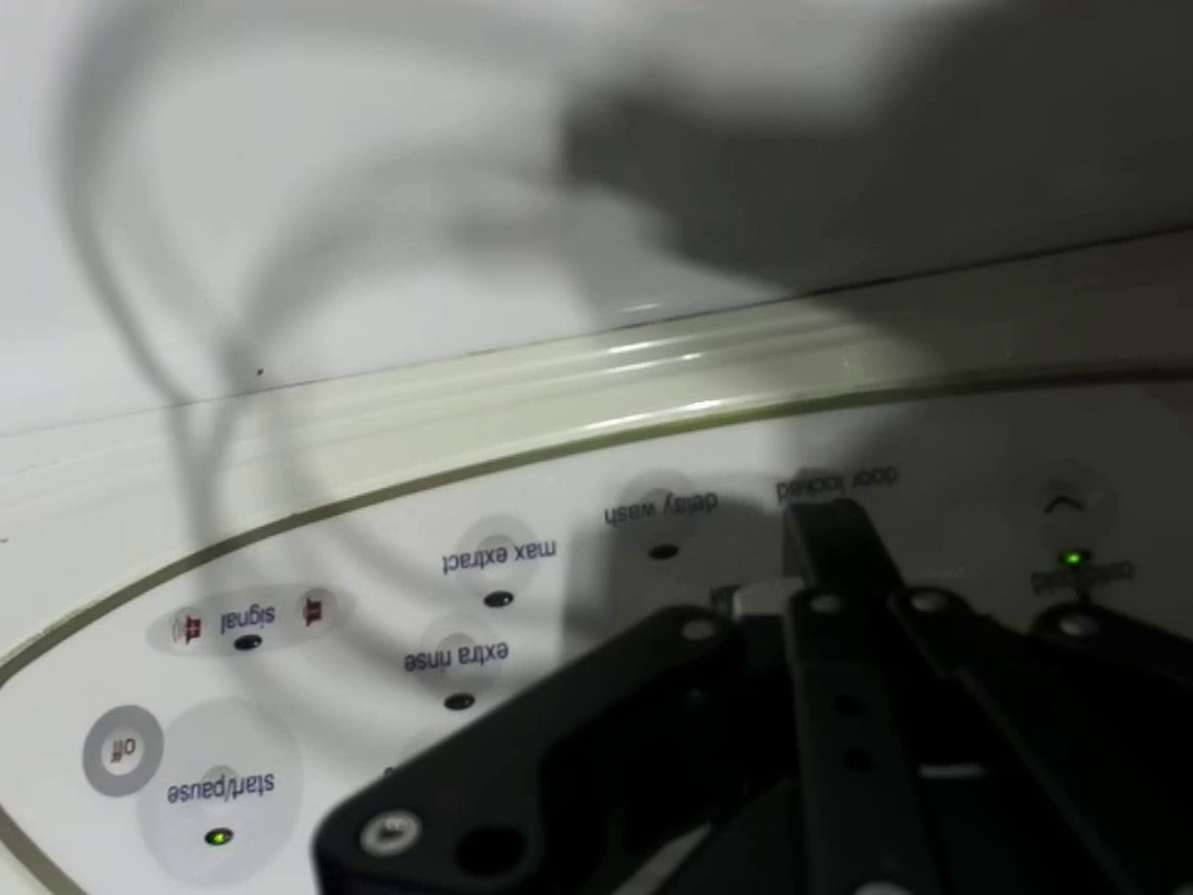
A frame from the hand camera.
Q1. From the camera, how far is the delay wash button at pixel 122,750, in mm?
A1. 193 millimetres.

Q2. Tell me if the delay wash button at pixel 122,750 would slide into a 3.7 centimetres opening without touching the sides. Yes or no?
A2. Yes.

